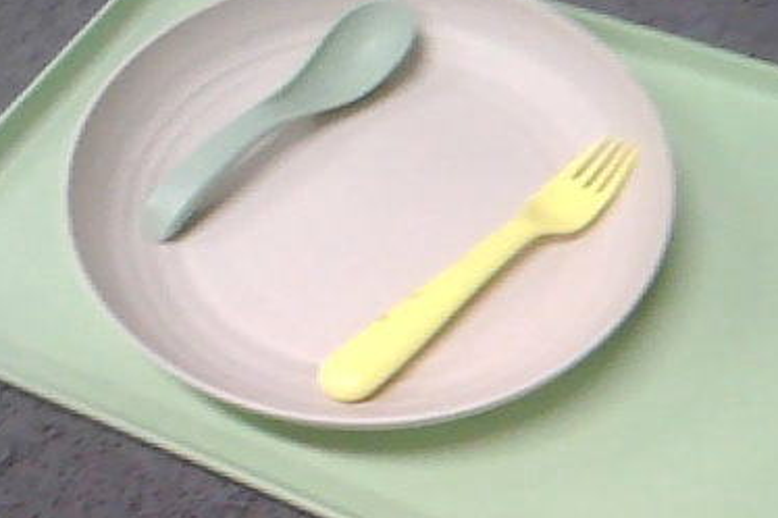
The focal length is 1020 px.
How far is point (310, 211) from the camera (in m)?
0.408
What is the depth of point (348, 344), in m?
0.364
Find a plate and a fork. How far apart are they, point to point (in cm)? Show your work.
Plate: pixel (367, 198), depth ≈ 41.2 cm
Fork: pixel (571, 200), depth ≈ 40.1 cm
Offset across the image ≈ 8.1 cm
Depth offset = 41.2 - 40.1 = 1.1 cm
Distance = √(offset across the image² + depth offset²) = √(8.1² + 1.1²) = 8.2 cm
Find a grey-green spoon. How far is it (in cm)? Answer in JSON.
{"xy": [371, 38], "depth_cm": 44.9}
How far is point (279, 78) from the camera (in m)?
0.447
